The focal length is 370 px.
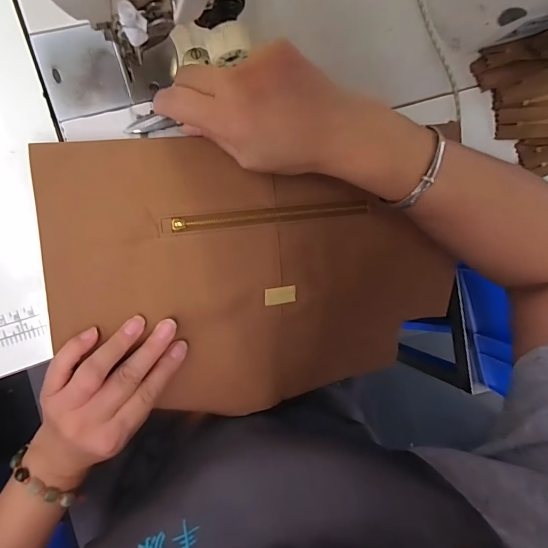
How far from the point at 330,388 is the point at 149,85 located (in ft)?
1.250

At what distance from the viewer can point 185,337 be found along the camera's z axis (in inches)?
11.44

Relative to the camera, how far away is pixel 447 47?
0.336 metres

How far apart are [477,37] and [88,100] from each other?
1.059 feet

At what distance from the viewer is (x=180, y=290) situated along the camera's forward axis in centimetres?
28.2

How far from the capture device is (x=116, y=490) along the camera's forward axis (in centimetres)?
36.3

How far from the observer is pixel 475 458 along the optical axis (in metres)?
0.277

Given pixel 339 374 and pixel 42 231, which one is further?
pixel 339 374

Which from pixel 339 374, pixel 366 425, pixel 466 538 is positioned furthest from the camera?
pixel 366 425

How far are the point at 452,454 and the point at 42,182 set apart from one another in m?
0.358

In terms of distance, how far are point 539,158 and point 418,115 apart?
0.125 metres

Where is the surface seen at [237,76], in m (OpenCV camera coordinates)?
(-0.025, -0.124, 0.223)

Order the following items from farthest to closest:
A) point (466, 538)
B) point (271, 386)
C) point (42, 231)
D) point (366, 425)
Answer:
1. point (366, 425)
2. point (271, 386)
3. point (42, 231)
4. point (466, 538)

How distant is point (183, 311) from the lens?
0.286 metres

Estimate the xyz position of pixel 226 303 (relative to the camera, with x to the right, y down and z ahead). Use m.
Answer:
(-0.041, 0.023, 0.294)

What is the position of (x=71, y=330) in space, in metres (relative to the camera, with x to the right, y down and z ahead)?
(-0.155, 0.043, 0.260)

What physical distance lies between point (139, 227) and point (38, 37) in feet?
0.512

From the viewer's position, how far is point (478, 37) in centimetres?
32.4

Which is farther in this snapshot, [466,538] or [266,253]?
[266,253]

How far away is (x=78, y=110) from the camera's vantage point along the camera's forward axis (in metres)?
0.251

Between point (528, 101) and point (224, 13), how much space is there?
315 millimetres

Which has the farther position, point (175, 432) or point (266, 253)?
point (175, 432)

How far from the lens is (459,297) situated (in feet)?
2.274
